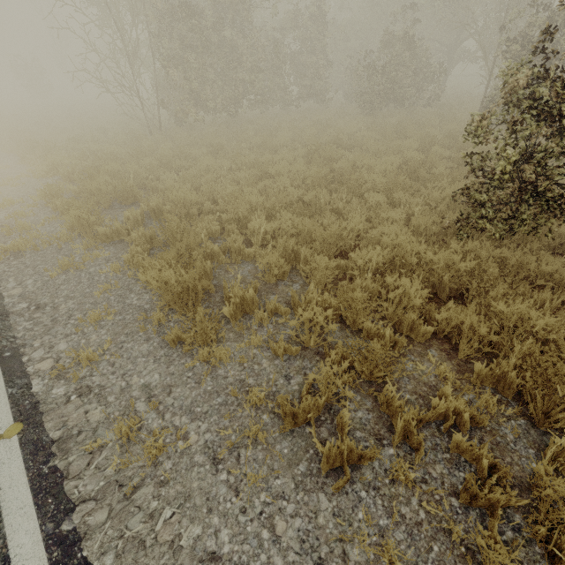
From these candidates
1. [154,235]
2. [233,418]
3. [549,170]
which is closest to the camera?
[233,418]

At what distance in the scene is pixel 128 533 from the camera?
2.00 meters

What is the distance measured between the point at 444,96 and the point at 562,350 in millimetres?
23916

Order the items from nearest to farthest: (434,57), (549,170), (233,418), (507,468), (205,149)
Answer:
(507,468) → (233,418) → (549,170) → (205,149) → (434,57)

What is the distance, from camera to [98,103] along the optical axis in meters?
28.1

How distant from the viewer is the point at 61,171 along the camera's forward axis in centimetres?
856

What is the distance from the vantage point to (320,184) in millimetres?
7043

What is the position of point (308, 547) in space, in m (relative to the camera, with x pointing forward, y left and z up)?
(1.93, -0.18, -1.82)

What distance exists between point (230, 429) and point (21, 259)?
5308mm

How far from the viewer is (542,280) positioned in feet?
12.6

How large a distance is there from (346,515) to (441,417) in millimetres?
1198

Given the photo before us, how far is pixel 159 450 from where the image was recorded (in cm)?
241

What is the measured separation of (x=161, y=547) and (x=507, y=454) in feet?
9.05

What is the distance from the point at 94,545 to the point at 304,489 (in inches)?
59.1

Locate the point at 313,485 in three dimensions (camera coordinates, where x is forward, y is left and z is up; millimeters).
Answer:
(2217, -246, -1597)

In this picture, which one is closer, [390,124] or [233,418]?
[233,418]

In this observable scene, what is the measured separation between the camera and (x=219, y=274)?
457 centimetres

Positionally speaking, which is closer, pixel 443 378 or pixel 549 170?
pixel 443 378

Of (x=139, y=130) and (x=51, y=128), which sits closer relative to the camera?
(x=139, y=130)

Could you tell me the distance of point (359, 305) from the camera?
3.27m

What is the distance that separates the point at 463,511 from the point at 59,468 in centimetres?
319

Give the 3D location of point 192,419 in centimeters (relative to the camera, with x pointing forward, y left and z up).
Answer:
(268, 85, -130)

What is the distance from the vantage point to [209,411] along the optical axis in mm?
2732
